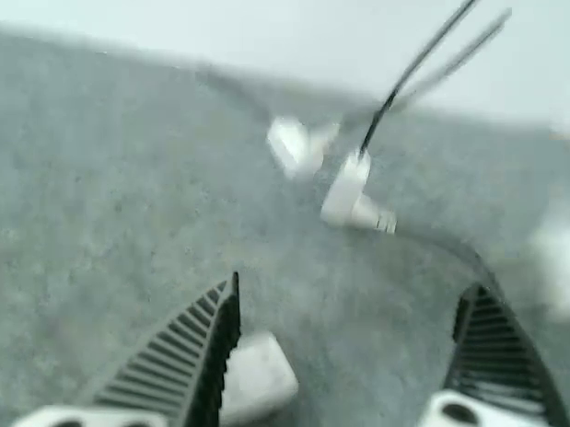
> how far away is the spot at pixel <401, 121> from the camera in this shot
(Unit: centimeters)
50.4 centimeters
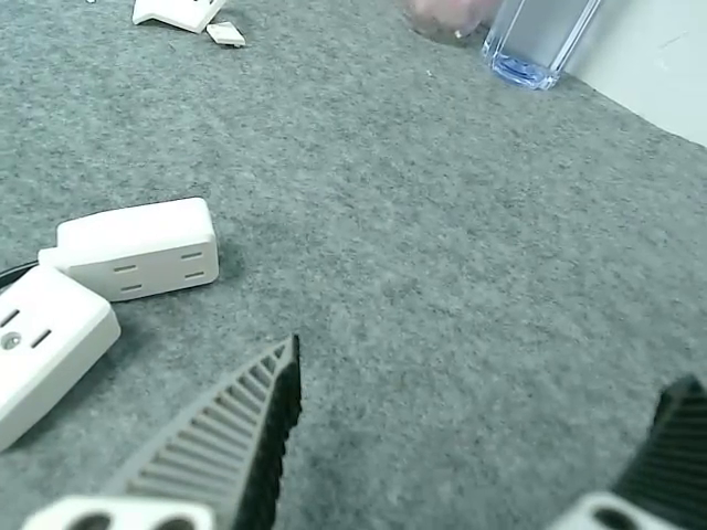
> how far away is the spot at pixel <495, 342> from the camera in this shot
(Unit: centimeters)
20.4 centimeters
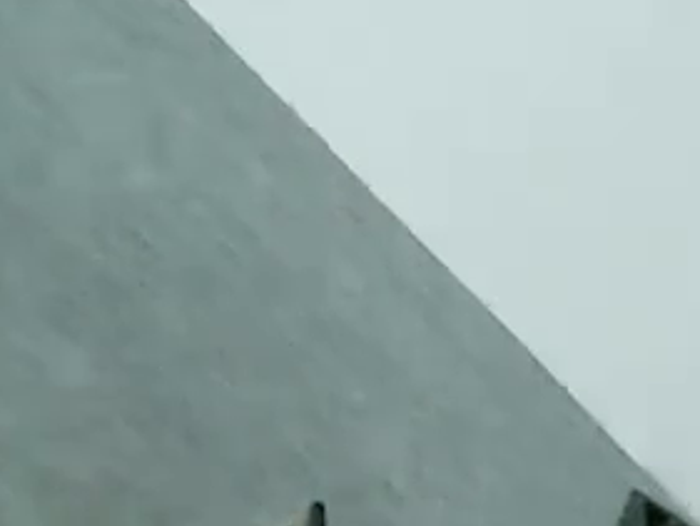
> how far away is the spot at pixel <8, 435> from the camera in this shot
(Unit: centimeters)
26.2 centimeters
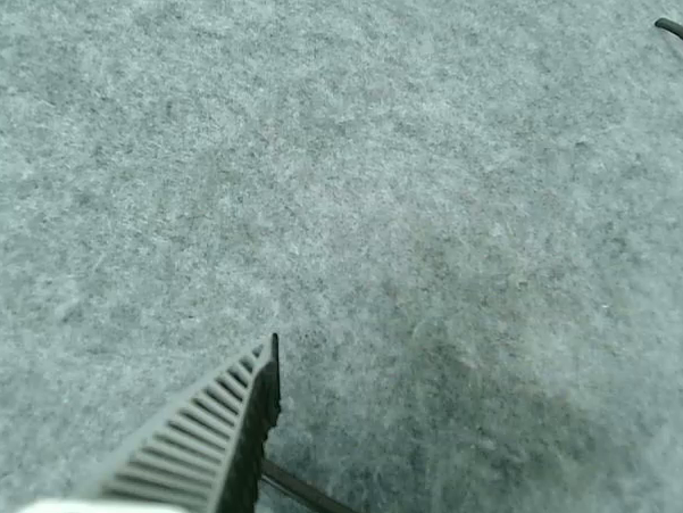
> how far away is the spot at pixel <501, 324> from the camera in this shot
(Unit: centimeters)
18.6 centimeters
